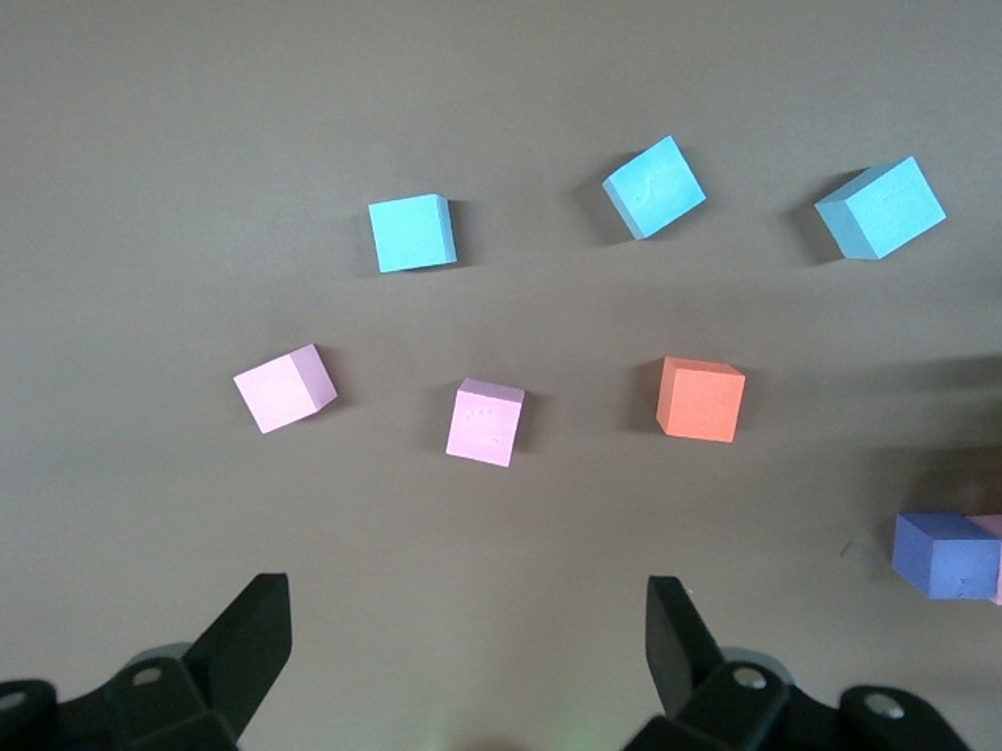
is the pink block located at column 287, row 390 over 10 cm wide
Write 1 for yes and 0 for no.
Answer:
0
how wide the orange block located at column 700, row 391 is? Answer in a sentence.
Answer:
I'd put it at 6.9 cm.
